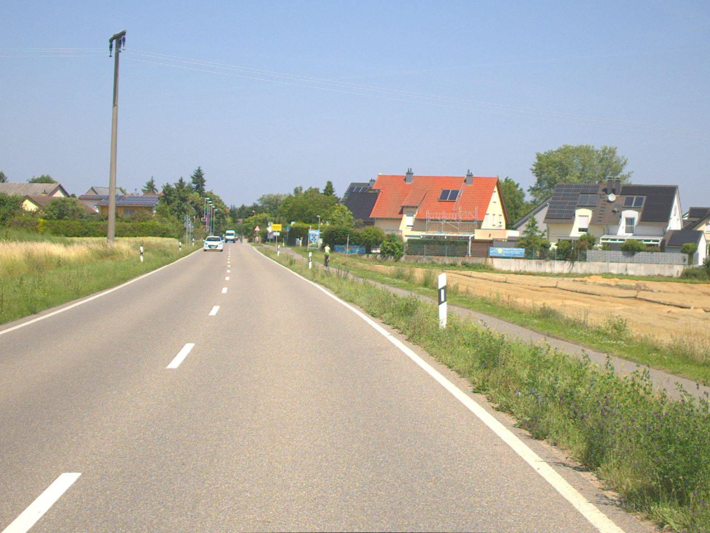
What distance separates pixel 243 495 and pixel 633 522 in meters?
2.32

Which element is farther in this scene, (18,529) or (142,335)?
(142,335)

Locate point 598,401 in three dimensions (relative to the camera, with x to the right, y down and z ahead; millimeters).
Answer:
(1946, 1071, 12130)

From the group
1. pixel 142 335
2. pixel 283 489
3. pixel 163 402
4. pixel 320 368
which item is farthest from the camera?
pixel 142 335

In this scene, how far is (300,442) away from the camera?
11420mm

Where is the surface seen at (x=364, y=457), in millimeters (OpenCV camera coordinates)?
(66, 1325, 10663)

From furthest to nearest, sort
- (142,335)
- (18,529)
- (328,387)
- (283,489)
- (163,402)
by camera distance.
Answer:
(142,335)
(328,387)
(163,402)
(283,489)
(18,529)

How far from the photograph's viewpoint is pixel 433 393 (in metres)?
15.4

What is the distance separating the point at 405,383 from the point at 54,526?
27.5 ft

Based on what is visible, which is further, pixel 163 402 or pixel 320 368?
pixel 320 368

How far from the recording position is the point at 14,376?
1631 centimetres

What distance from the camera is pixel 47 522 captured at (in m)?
8.20

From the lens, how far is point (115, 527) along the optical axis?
801 centimetres

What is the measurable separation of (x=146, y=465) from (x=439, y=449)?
222 centimetres

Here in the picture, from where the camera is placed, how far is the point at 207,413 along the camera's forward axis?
1325 centimetres

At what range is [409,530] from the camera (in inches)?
315

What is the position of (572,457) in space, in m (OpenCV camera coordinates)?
(1.57, 1.37, 10.98)

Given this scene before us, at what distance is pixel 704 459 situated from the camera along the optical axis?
8.26 metres

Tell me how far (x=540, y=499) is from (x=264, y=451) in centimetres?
255

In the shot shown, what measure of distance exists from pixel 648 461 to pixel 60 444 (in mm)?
4293

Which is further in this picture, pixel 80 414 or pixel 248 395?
pixel 248 395

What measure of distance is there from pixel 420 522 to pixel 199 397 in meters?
6.55

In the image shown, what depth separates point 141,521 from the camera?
323 inches
